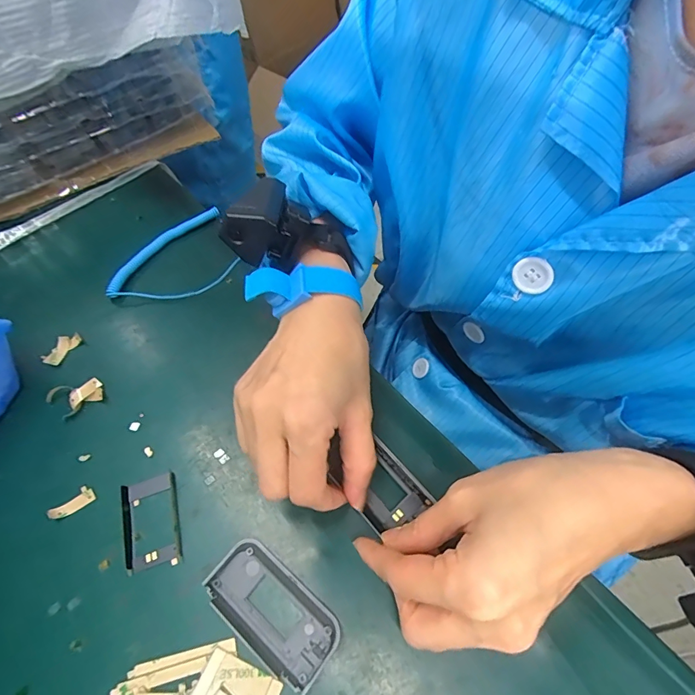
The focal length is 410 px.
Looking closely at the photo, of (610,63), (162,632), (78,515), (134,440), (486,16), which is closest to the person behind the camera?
(610,63)

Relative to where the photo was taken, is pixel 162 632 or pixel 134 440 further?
pixel 134 440

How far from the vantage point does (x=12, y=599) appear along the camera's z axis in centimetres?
23.1

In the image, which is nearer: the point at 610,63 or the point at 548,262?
the point at 610,63

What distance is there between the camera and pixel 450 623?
0.179m

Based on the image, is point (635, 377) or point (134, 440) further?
point (134, 440)

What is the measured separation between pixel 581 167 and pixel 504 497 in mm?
153

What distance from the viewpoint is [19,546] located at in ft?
0.800

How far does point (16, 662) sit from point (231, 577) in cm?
11.6

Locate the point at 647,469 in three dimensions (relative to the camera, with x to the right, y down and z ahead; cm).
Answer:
(13.5, 5.5, 18.3)

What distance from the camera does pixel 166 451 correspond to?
276 mm

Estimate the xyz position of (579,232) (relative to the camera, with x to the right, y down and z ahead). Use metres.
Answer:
(0.103, -0.051, 0.181)

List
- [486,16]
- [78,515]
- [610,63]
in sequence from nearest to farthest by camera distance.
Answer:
[610,63] → [486,16] → [78,515]

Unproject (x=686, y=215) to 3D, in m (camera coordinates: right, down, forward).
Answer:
(0.130, -0.051, 0.156)

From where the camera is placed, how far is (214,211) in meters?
0.399

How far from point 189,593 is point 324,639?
0.262ft

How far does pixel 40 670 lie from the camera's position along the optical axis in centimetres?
21.3

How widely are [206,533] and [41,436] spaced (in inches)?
5.65

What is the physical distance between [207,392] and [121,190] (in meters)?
0.279

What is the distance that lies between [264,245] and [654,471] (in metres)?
0.231

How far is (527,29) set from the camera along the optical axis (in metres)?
0.188

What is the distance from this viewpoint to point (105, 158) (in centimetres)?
43.8

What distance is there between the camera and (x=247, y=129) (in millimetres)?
973
